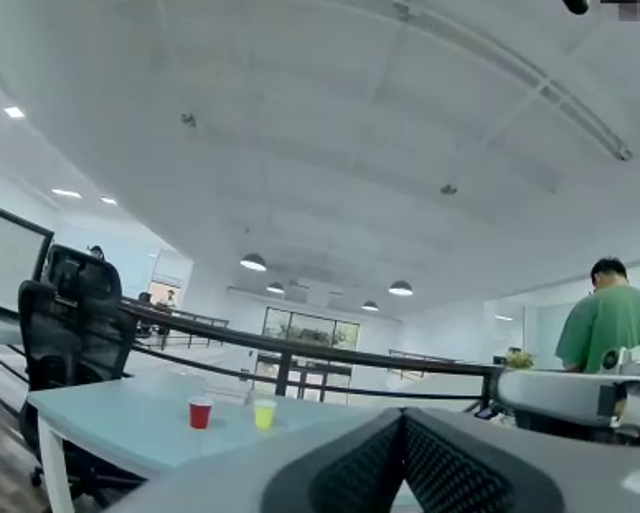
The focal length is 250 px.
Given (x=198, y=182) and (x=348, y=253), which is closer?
(x=198, y=182)

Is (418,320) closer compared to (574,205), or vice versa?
(574,205)

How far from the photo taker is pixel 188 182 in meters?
4.628

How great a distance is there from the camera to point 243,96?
10.026 feet

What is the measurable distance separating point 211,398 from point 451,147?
3.488m

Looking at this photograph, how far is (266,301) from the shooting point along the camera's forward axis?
6.884m

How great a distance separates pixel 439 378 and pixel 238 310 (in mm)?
5535

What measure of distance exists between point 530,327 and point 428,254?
2.938 metres

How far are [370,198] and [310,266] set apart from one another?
294.6cm

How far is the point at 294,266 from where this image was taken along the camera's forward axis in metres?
6.922

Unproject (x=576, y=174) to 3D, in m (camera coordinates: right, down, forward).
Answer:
(3.332, -1.307, 2.200)

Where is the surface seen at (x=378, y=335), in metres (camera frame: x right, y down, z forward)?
(1.482, 2.088, 6.214)

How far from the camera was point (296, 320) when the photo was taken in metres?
6.600

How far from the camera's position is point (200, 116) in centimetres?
349.0

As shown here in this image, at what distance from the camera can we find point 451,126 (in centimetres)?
257.8

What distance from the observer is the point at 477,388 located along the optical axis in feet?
8.728

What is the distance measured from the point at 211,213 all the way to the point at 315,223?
93.09 inches

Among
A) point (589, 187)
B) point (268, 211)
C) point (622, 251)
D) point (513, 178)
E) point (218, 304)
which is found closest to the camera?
point (622, 251)

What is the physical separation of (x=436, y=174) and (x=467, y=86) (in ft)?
4.820

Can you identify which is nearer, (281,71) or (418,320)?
(281,71)

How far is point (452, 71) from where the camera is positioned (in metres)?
1.991

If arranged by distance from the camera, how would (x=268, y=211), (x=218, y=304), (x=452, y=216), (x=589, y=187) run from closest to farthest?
1. (x=589, y=187)
2. (x=452, y=216)
3. (x=268, y=211)
4. (x=218, y=304)

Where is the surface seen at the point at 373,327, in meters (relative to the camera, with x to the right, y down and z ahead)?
(1.367, 1.878, 6.310)
